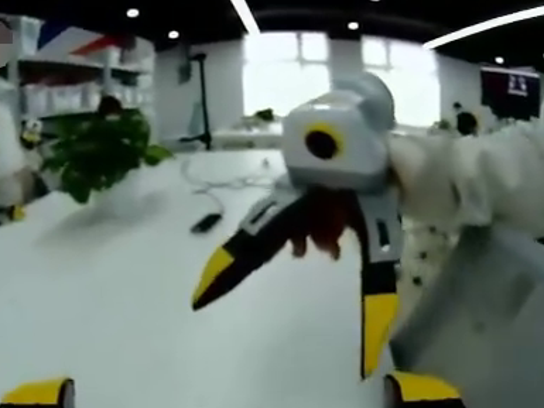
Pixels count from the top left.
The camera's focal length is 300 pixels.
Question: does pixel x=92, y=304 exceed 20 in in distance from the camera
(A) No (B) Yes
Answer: A

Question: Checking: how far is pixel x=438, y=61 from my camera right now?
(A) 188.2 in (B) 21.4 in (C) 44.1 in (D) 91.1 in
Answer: A

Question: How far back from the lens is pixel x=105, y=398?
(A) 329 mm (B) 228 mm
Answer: B

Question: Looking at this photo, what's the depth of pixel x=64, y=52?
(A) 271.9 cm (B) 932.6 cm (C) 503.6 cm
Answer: A

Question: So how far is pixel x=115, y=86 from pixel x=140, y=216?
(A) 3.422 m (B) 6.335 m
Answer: A

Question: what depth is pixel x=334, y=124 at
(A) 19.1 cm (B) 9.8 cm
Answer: A

